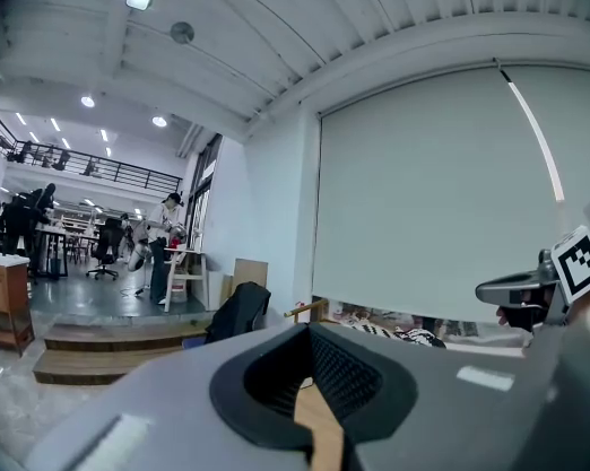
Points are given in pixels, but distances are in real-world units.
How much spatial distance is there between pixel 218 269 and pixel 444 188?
8.509ft

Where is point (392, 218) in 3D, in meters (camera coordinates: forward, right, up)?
(1.023, 0.644, 0.116)

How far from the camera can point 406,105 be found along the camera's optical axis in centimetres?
99.5

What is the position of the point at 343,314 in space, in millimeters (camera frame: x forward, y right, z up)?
(1612, 487, -817)

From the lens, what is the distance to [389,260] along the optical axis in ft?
3.29

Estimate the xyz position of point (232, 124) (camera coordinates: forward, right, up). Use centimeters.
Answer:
(205.3, -86.9, 150.7)

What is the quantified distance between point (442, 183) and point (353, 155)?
72.8 centimetres

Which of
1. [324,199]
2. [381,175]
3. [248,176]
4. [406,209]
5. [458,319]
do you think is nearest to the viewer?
[458,319]

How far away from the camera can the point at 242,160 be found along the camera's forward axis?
2269mm

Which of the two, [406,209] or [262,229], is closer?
[406,209]

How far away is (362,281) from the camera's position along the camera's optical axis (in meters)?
1.11

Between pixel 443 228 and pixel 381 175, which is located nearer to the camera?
pixel 443 228

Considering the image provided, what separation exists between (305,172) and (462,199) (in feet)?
3.84

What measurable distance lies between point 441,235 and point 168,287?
2.53 metres

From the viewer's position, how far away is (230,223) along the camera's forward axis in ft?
7.26

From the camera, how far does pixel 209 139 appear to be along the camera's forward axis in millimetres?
5049

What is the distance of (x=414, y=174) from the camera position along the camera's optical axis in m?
0.94

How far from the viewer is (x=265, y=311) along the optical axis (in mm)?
1206

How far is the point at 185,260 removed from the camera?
2.17 metres

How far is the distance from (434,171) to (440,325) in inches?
40.93

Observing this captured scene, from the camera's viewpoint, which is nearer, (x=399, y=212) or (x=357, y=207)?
(x=399, y=212)

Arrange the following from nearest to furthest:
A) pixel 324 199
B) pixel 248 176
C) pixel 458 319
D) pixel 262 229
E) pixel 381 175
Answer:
pixel 458 319 → pixel 381 175 → pixel 324 199 → pixel 262 229 → pixel 248 176

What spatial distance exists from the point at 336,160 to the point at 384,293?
114.3 cm
